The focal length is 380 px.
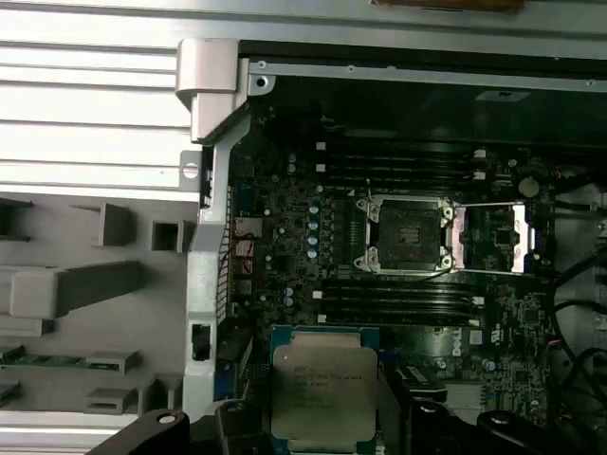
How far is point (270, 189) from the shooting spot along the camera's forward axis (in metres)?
0.357

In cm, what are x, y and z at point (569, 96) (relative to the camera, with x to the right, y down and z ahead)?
(16.0, -8.1, 22.2)

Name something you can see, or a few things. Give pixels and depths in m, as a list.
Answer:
- cpu (325, 391): 0.151 m

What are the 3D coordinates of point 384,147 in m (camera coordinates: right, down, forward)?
(0.079, -0.080, 0.357)

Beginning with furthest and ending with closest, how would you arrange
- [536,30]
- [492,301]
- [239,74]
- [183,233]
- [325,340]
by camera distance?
[536,30]
[492,301]
[183,233]
[239,74]
[325,340]

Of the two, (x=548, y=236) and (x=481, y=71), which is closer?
(x=481, y=71)

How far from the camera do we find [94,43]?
0.377 m

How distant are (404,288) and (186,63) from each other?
0.865 ft

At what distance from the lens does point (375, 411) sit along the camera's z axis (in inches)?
5.95

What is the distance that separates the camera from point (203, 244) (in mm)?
207

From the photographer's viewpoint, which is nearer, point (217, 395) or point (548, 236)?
point (217, 395)

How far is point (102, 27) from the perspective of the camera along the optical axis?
378 mm

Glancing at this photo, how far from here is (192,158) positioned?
0.726 ft

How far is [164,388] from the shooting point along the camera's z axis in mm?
356

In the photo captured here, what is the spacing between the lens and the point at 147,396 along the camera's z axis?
1.094 ft

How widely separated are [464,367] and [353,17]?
366mm

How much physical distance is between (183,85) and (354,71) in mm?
96

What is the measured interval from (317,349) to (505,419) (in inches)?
2.73
